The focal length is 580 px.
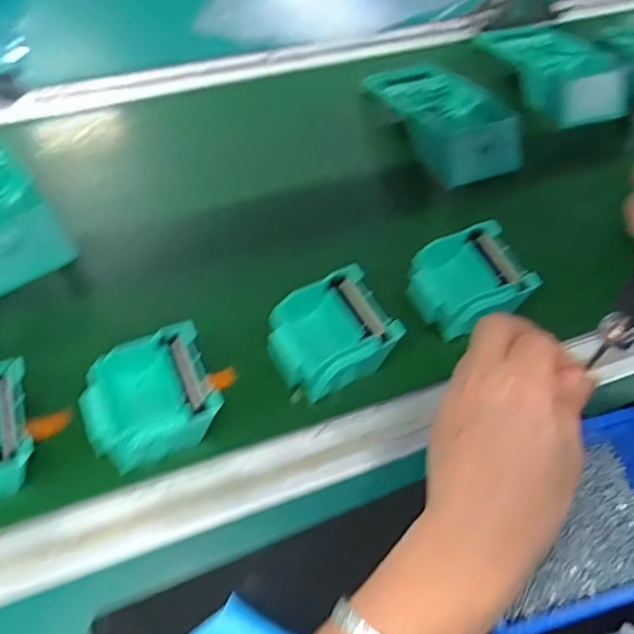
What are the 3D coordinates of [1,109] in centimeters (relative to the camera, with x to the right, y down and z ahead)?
(-31.8, -20.9, 60.3)

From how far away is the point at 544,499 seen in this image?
0.26 metres

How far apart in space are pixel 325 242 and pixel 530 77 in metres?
0.33

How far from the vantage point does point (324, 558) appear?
14.90 inches

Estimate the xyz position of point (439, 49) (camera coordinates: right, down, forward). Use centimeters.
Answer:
(14.5, -31.7, 69.4)

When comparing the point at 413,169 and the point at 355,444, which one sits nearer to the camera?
the point at 355,444

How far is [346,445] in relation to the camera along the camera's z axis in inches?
15.66

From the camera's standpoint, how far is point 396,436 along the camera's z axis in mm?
402

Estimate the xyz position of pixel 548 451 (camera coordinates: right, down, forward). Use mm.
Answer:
(108, 63, 267)

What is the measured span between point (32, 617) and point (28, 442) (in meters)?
0.10

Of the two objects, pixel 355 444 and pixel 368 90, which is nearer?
pixel 355 444

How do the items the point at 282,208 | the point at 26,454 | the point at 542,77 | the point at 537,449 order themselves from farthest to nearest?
1. the point at 542,77
2. the point at 282,208
3. the point at 26,454
4. the point at 537,449

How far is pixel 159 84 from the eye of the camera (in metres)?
0.63

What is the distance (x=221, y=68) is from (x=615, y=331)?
0.52 meters

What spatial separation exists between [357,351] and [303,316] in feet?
0.17

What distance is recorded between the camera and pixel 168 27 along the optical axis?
788 millimetres

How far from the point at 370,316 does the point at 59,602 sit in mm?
268

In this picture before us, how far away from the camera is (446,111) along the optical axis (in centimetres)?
58.4

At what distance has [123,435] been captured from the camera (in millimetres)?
375

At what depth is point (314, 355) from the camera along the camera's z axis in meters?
0.41

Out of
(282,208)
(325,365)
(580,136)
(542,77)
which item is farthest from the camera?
(542,77)

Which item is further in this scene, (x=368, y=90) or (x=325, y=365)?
(x=368, y=90)

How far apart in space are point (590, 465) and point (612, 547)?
0.169 feet
